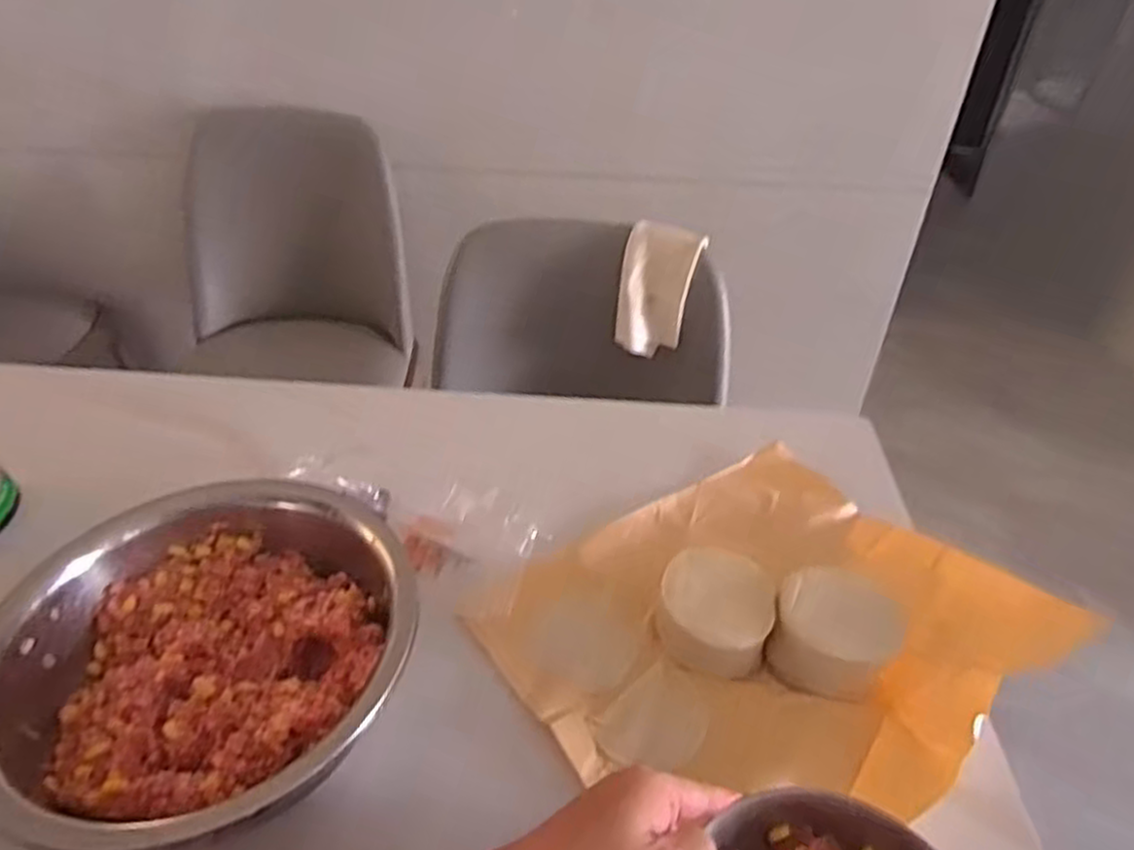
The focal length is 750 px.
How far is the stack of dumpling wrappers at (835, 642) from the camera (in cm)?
56.6
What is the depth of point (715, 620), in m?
0.567
